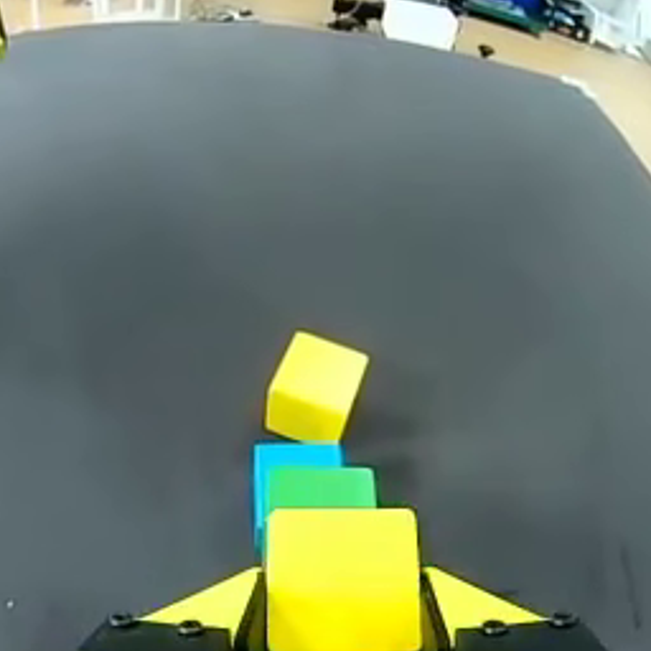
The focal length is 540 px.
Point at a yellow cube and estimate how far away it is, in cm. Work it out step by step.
Position in the image: (342, 565)
Edge pixels: (265, 584), (418, 584)
Span in the image = 418 − 265 = 153 px
Real span ≈ 2.9 cm
Depth = focal length × real span ÷ span in the image = 540 × 2.9 ÷ 153 = 10.2 cm
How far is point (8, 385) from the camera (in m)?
0.199
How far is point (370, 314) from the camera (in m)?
0.260
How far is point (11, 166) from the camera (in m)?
0.276
